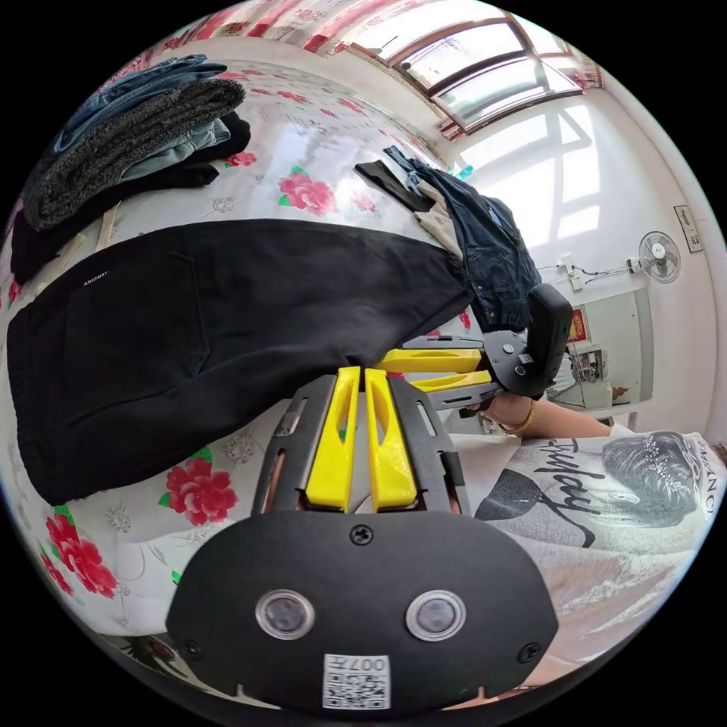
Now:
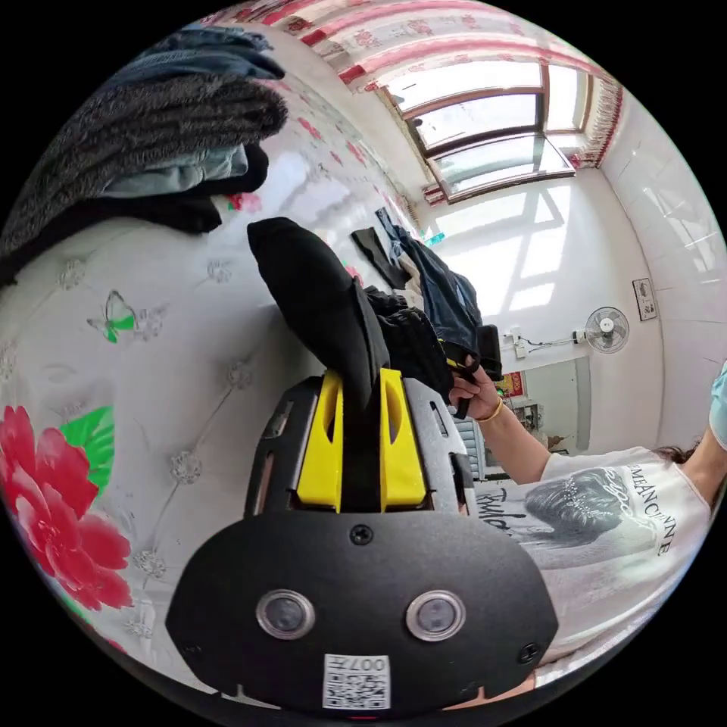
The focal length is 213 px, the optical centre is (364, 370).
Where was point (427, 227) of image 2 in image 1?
[453, 163]
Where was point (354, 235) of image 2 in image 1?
[357, 168]
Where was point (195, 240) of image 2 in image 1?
[199, 190]
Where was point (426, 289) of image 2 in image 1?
[454, 211]
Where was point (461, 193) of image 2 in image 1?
[476, 122]
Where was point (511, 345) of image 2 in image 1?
[566, 276]
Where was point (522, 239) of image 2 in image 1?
[554, 161]
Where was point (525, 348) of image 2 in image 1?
[581, 279]
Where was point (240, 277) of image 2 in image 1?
[241, 207]
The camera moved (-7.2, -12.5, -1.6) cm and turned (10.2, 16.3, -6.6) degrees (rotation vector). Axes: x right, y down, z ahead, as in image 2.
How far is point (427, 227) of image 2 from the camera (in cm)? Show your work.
Match in image 1: (453, 163)
Lens distortion: too large to triangulate
Estimated depth: about 214.9 cm
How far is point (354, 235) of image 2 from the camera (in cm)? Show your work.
Match in image 1: (357, 168)
Lens distortion: too large to triangulate
Estimated depth: about 60.6 cm
